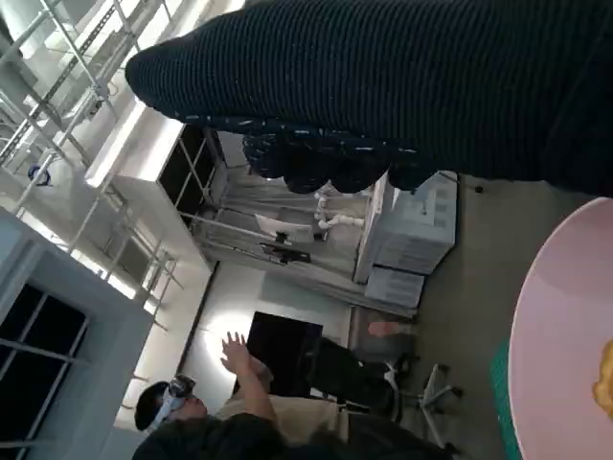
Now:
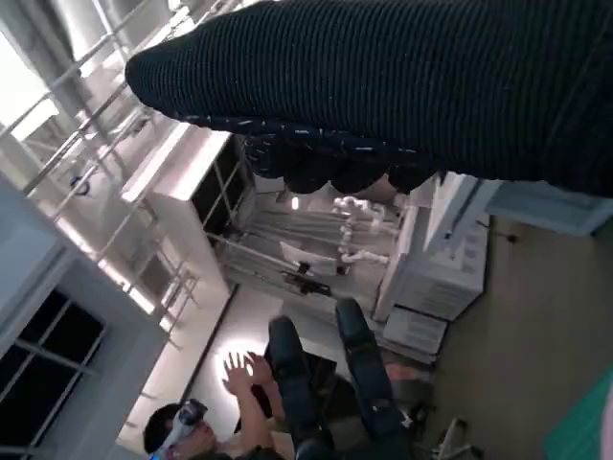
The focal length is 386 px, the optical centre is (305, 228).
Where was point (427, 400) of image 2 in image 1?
[411, 351]
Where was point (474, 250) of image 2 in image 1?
[445, 204]
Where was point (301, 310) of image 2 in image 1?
[283, 279]
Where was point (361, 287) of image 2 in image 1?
[340, 251]
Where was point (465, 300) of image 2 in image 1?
[439, 253]
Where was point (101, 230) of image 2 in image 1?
[68, 219]
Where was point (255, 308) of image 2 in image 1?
[238, 282]
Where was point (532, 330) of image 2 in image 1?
[500, 274]
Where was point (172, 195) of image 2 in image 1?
[140, 176]
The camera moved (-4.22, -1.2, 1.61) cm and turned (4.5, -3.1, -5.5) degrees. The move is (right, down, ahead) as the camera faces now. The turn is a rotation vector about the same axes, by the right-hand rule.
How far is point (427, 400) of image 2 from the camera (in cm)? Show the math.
Match in image 1: (411, 351)
Lens distortion: small
Without the rotation = (411, 351) rotated by (-4.5, 3.1, 5.5) degrees = (423, 399)
Parallax in x = 423 - 427 = -4 px, too small to triangulate
Estimated depth ≈ 381.0 cm
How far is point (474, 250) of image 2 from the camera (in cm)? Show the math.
Match in image 1: (445, 204)
Lens distortion: small
Without the rotation = (445, 204) rotated by (-4.5, 3.1, 5.5) degrees = (469, 249)
Parallax in x = 469 - 474 = -5 px, too small to triangulate
Estimated depth ≈ 336.6 cm
